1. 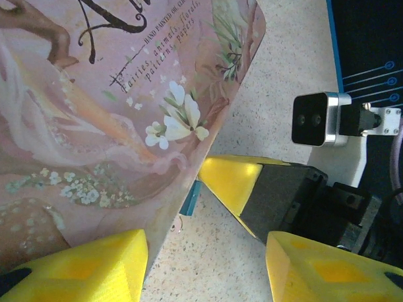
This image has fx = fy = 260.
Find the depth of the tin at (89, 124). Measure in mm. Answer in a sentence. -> The camera is separated from the tin at (89, 124) by 93 mm.
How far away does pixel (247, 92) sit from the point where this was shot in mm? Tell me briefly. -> The camera's distance to pixel (247, 92) comes out to 319 mm.
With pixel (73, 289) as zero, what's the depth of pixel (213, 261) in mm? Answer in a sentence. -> The front-to-back separation from pixel (73, 289) back to pixel (213, 261) is 187 mm.
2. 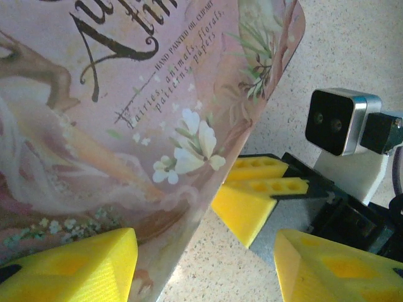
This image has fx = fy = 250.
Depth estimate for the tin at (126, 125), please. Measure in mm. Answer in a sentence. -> Relative to the camera, the tin at (126, 125) sits at a depth of 95 mm.
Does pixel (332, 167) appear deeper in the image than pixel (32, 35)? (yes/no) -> Yes
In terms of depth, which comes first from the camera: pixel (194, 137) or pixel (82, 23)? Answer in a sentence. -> Checking pixel (194, 137) against pixel (82, 23), the one with less depth is pixel (82, 23).
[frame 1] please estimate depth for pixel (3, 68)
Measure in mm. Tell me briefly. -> The image puts pixel (3, 68) at a depth of 77 mm.
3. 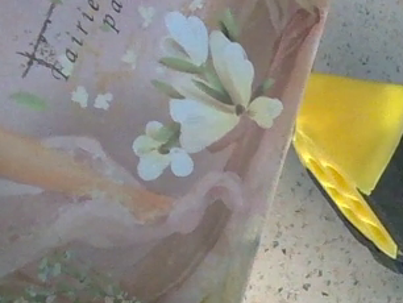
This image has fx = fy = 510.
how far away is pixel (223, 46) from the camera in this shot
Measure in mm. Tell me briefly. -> The range from the camera to pixel (223, 46) is 112 mm.
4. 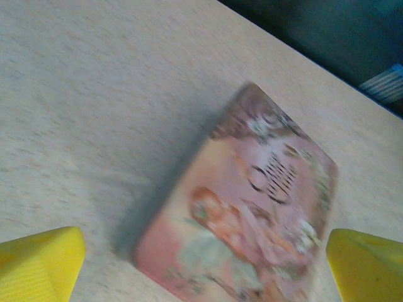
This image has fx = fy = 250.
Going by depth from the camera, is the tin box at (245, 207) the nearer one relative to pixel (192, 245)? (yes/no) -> No
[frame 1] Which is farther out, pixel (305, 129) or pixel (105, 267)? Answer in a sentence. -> Of the pair pixel (305, 129) and pixel (105, 267), the one farther out is pixel (305, 129).
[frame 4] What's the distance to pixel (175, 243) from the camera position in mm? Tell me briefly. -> In camera coordinates, pixel (175, 243) has a depth of 195 mm.
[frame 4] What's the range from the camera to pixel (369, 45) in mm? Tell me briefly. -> From the lens, pixel (369, 45) is about 548 mm away.
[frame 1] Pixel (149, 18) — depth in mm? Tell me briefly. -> Pixel (149, 18) lies at roughly 116 mm from the camera.
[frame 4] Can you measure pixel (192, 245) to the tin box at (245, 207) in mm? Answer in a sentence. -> The distance from pixel (192, 245) to the tin box at (245, 207) is 68 mm.
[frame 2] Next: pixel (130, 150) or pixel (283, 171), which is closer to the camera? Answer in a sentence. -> For pixel (130, 150) versus pixel (283, 171), closer to the camera is pixel (130, 150).
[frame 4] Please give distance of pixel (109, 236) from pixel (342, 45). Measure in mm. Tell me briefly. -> As the crow flies, pixel (109, 236) to pixel (342, 45) is 614 mm.
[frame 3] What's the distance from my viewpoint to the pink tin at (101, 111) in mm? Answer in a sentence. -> The pink tin at (101, 111) lies at roughly 97 mm from the camera.
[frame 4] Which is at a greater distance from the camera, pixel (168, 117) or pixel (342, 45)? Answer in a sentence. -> Of pixel (168, 117) and pixel (342, 45), the camera is farther from pixel (342, 45).
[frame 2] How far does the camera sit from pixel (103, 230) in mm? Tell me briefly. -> The range from the camera to pixel (103, 230) is 90 mm.
